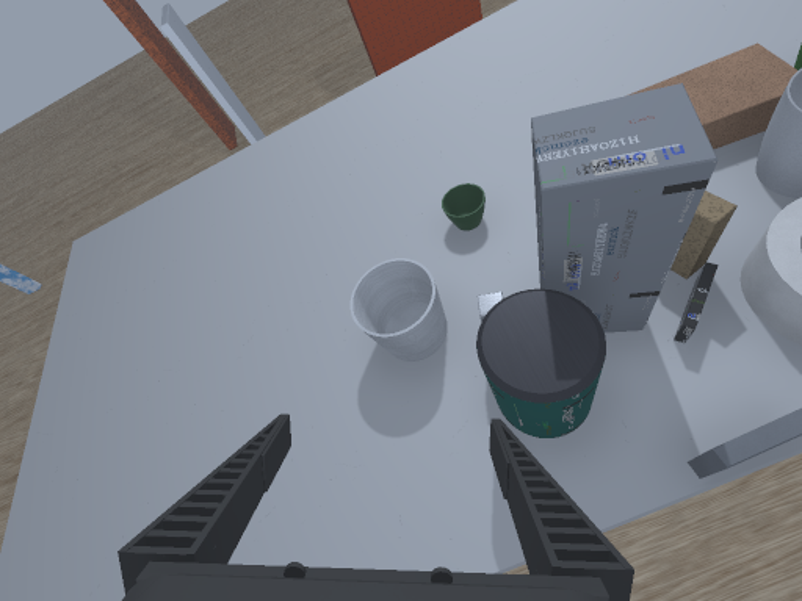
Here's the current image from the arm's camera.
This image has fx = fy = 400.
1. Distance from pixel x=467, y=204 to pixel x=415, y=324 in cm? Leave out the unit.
18.7
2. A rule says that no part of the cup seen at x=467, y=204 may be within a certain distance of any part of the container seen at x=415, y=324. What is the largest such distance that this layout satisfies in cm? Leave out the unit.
8.2
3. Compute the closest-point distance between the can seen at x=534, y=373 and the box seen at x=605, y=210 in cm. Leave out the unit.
1.3
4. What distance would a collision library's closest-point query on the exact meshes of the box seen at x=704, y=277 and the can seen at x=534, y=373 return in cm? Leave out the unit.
7.2
